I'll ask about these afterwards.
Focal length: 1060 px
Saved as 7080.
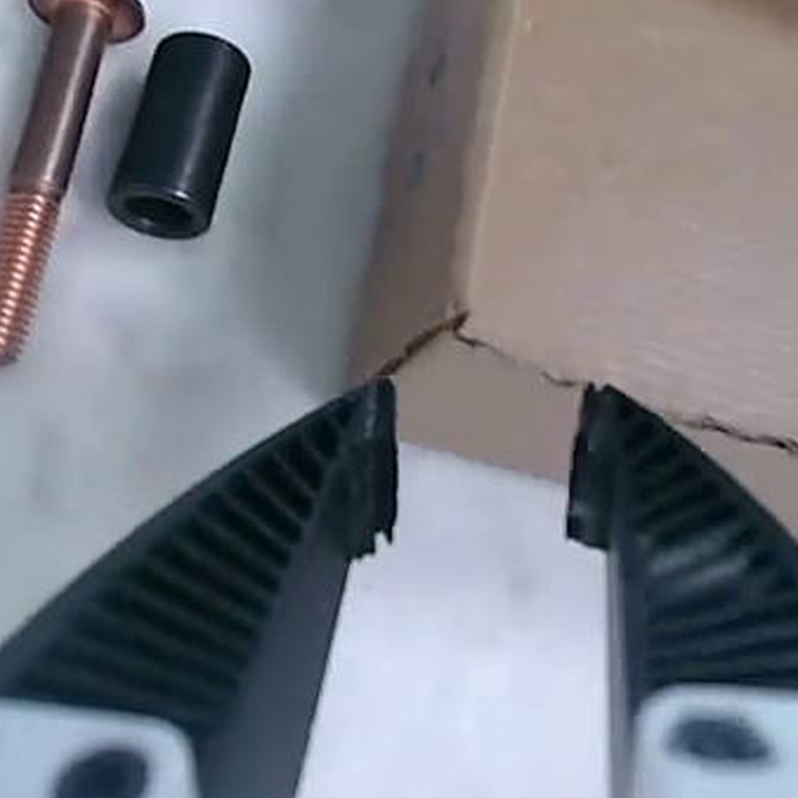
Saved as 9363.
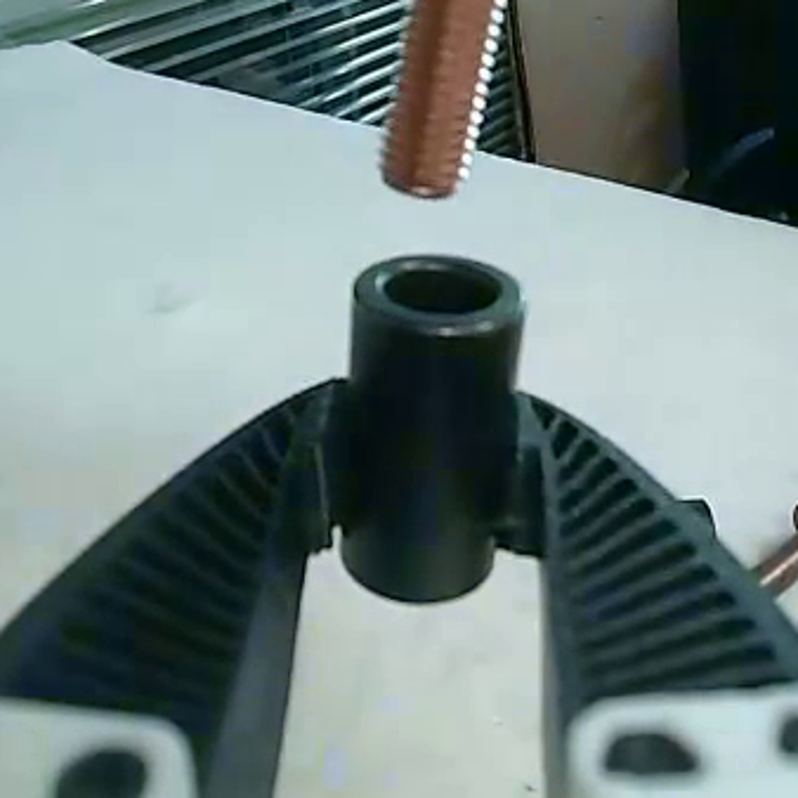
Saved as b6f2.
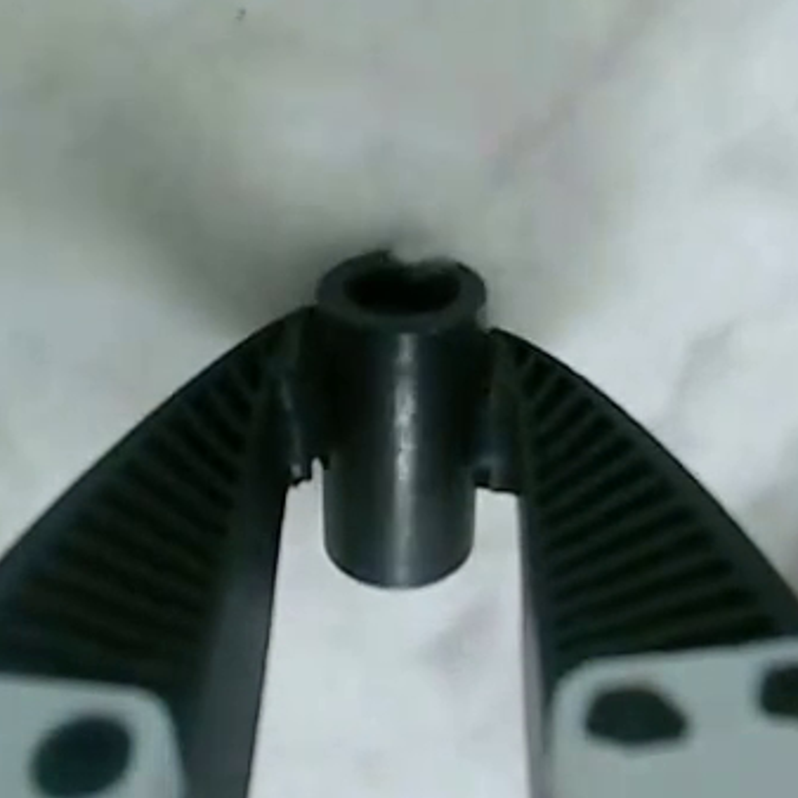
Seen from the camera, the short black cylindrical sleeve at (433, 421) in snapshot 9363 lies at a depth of 12.1 cm.
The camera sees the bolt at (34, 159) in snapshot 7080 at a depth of 16.9 cm.
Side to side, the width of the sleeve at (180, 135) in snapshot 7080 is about 1.6 cm.
